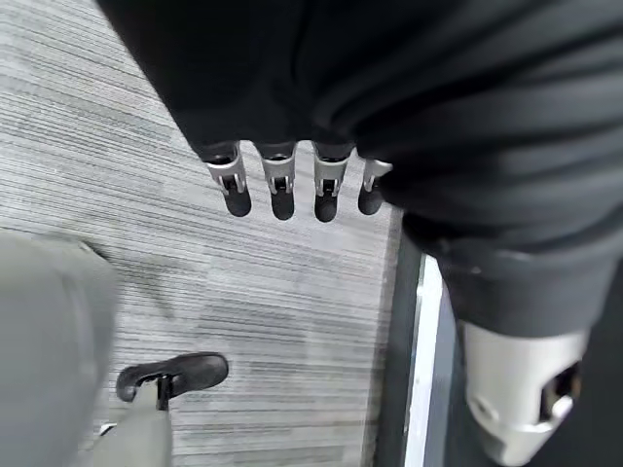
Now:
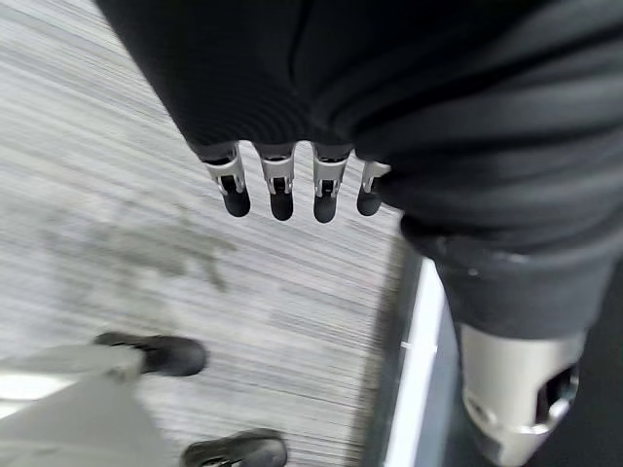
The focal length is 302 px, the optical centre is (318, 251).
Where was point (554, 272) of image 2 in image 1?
on the gripper
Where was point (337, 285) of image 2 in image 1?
hidden
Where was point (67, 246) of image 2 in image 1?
[97, 143]
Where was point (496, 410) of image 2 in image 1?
on the gripper
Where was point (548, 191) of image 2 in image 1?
on the gripper
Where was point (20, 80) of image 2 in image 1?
out of view
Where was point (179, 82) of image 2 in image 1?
on the gripper
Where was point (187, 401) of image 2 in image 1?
[222, 286]
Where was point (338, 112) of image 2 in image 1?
on the gripper
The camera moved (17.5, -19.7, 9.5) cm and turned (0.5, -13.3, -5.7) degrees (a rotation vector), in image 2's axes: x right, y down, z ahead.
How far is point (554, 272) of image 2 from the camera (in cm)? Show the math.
Match in image 1: it moves with the camera, so can't triangulate
Depth ≈ 5.8 cm
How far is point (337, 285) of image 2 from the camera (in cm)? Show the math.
Match in image 1: hidden, so can't triangulate
Depth ≈ 57.6 cm
